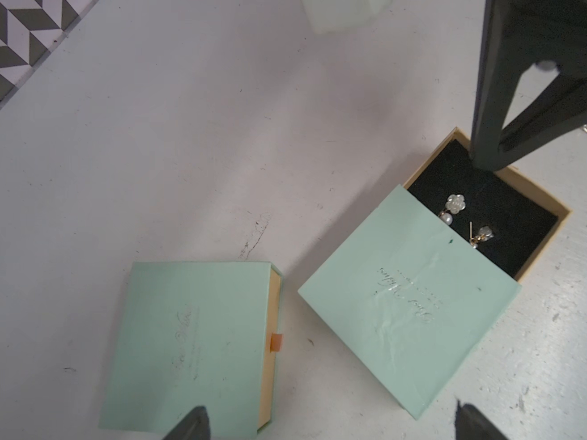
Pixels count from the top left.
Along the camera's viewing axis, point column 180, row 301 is 7.1 inches out.
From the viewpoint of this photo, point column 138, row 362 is 6.7 inches away.
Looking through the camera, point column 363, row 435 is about 6.9 inches away.
